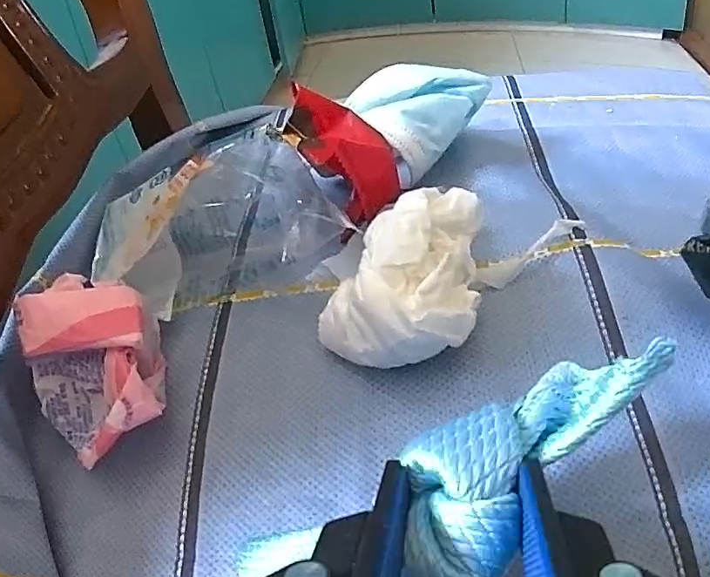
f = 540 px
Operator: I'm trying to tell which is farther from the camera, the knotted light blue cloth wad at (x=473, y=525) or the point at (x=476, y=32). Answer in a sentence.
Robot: The point at (x=476, y=32) is the more distant one.
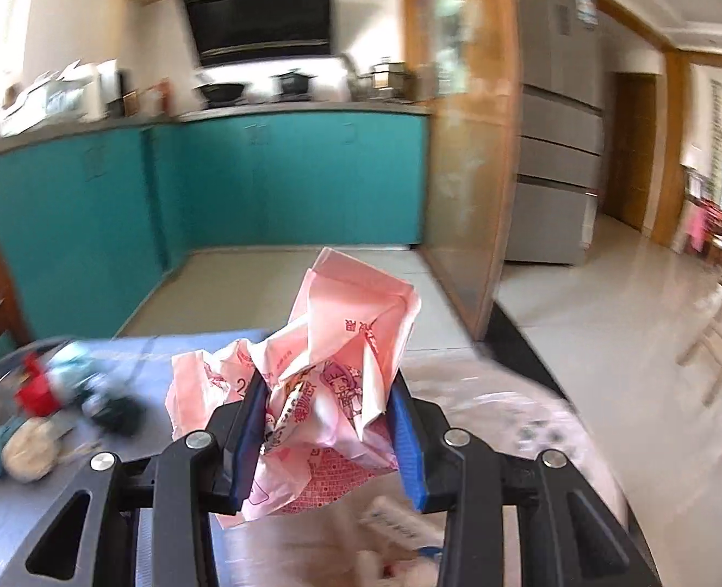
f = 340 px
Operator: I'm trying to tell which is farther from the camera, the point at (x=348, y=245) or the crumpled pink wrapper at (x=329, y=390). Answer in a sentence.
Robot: The point at (x=348, y=245) is the more distant one.
